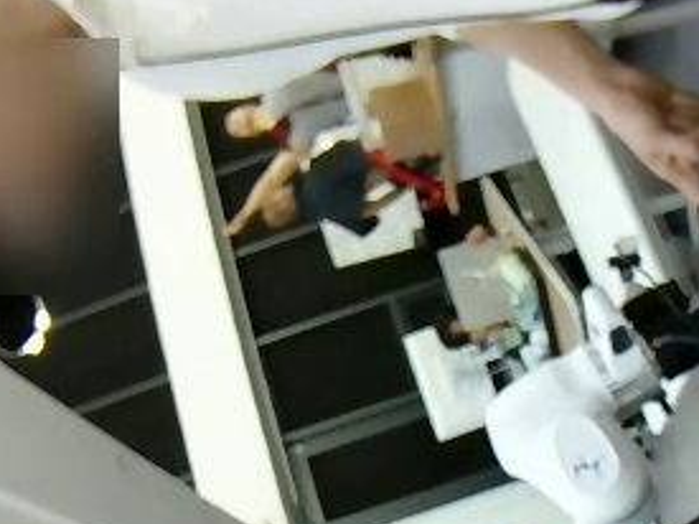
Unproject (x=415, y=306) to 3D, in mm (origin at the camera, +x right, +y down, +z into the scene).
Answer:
(397, 267, 5667)

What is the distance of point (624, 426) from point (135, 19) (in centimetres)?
58.8

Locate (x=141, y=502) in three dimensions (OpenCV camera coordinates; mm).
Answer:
(-870, 951, 3674)

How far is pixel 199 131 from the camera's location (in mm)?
5754

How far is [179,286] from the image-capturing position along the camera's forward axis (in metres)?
5.49

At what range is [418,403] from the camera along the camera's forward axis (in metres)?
5.57

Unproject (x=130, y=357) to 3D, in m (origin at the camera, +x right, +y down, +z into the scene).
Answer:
(-1.281, 0.524, 5.342)

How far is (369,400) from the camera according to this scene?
5.56 meters

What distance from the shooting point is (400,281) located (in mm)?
5700

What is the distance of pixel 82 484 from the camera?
3.21 m

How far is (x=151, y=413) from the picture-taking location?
524.8 cm

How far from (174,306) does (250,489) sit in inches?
45.68

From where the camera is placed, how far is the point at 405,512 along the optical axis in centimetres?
545.2

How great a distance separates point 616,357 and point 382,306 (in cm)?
483.4

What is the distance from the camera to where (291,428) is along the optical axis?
5.53 metres
